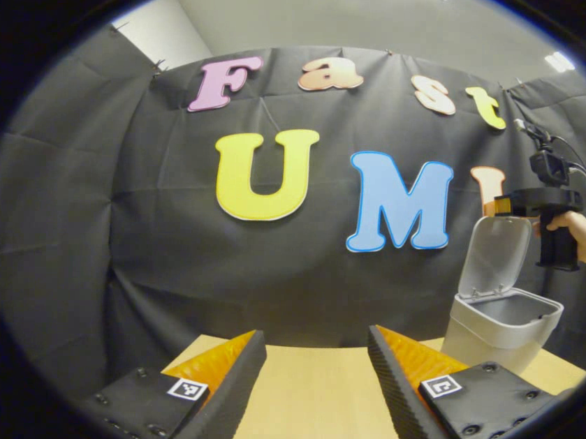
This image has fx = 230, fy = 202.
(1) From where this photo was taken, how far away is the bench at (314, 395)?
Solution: 15.7 inches.
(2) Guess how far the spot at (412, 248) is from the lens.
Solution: 24.7 inches.
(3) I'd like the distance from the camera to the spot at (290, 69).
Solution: 28.5 inches.
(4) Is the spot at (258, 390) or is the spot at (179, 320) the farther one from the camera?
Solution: The spot at (179, 320).
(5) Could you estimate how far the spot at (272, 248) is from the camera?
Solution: 25.5 inches.
